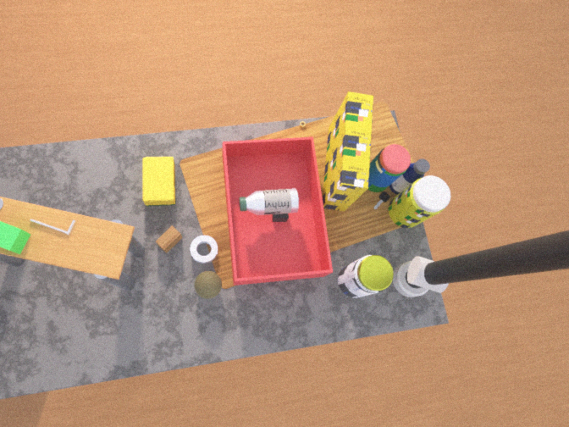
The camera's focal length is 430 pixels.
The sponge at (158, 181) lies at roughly 0.910 meters from the camera.
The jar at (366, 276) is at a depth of 0.810 meters.
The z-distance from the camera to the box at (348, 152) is 0.849 meters.
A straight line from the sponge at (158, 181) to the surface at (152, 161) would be 0.049 meters long.
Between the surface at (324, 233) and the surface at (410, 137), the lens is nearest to the surface at (324, 233).
